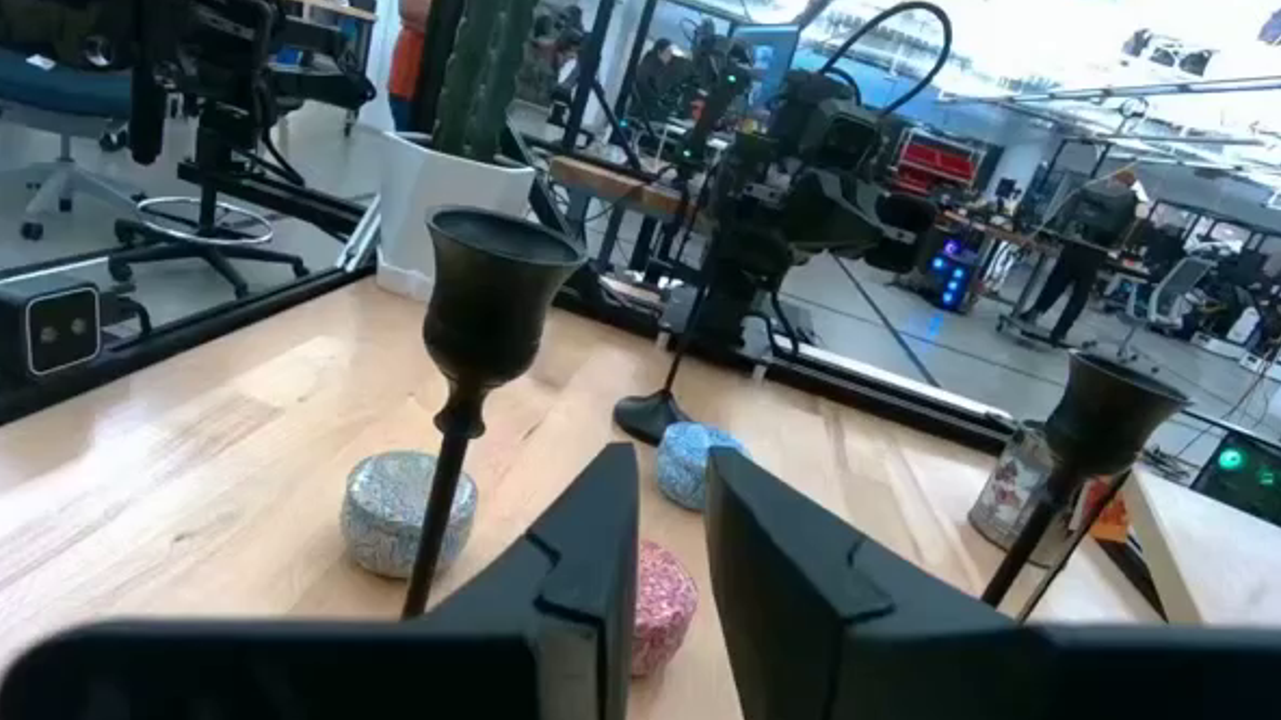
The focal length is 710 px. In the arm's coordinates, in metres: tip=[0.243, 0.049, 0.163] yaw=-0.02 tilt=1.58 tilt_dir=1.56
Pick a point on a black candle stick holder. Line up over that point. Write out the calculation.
Black candle stick holder: at (507, 262)
Going straight down, the gripper lands: below the picture
Error right in the picture ≈ -0.036 m
Error up in the picture ≈ 0.032 m
Picture right, in the arm's axes = (cos(yaw), sin(yaw)) = (cos(-0.02), sin(-0.02)) = (1.000, -0.020)
Picture up, in the arm's axes = (-sin(yaw), cos(yaw)) = (0.020, 1.000)
Move = error right × picture right + error up × picture up = -0.036 × (1.000, -0.020) + 0.032 × (0.020, 1.000) = (-0.035, 0.033) m
Target = tip + move = (0.243, 0.049) + (-0.035, 0.033) = (0.208, 0.082) m
Distance to move = √((-0.035)² + 0.033²) = 0.048 m
Lined up before the move (within 0.02 m)? 0.048 ≥ 0.02, so no
